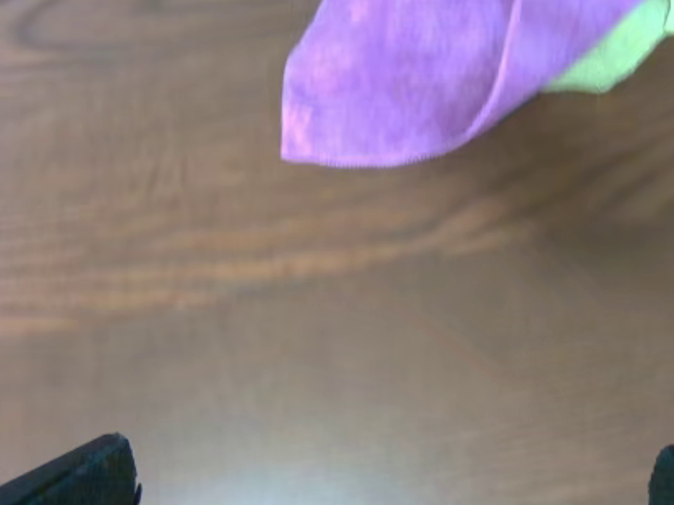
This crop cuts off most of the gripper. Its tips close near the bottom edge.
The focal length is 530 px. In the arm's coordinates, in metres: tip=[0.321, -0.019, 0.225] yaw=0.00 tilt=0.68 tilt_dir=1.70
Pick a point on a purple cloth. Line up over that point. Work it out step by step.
Purple cloth: at (418, 69)
Going straight down, the gripper lands at: (429, 441)
Error right in the picture ≈ -0.001 m
Error up in the picture ≈ 0.212 m
Picture right, in the arm's axes = (cos(yaw), sin(yaw)) = (cos(0.00), sin(0.00)) = (1.000, 0.000)
Picture up, in the arm's axes = (-sin(yaw), cos(yaw)) = (0.000, 1.000)
Move = error right × picture right + error up × picture up = -0.001 × (1.000, 0.000) + 0.212 × (0.000, 1.000) = (-0.001, 0.212) m
Goal = tip + move = (0.321, -0.019) + (-0.001, 0.212) = (0.320, 0.193) m
Length of the move = √((-0.001)² + 0.212²) = 0.212 m
Lined up before the move (within 0.02 m)? 0.212 ≥ 0.02, so no
